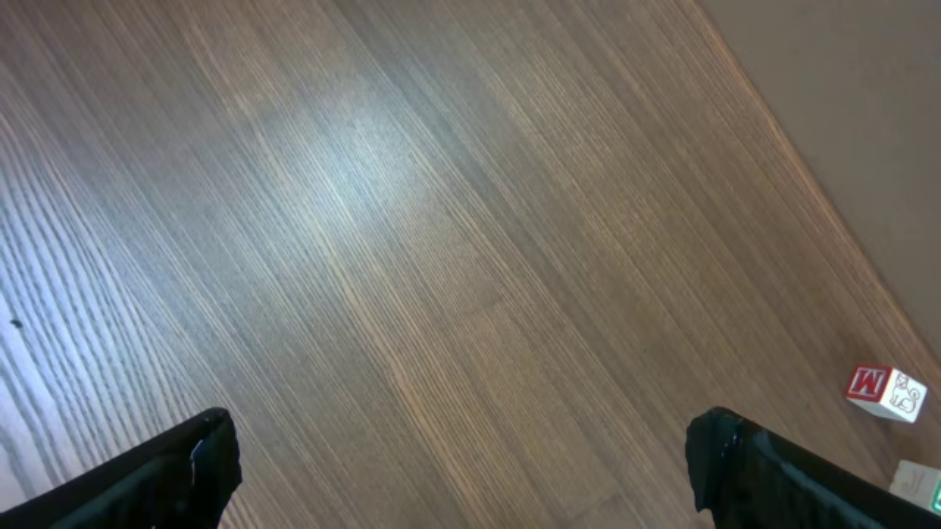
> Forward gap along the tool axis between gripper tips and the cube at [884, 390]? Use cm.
20.3 cm
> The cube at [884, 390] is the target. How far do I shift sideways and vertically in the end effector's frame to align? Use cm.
right by 30.6 cm / down by 16.4 cm
